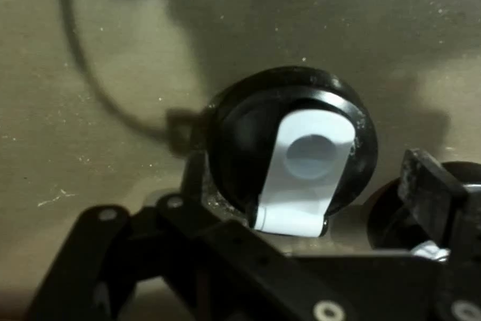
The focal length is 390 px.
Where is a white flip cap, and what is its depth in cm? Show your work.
Location: (316, 132)
Edge pixels: (270, 164), (337, 182)
Span in the image = sqrt((337 - 270)**2 + (182 - 164)**2) = 69 px
Actual span ~ 3.4 cm
Depth = focal length * actual span / span in the image = 390 * 3.4 / 69 = 19.2 cm
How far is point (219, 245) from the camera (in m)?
0.09
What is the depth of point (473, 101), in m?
0.22
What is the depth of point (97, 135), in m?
0.23
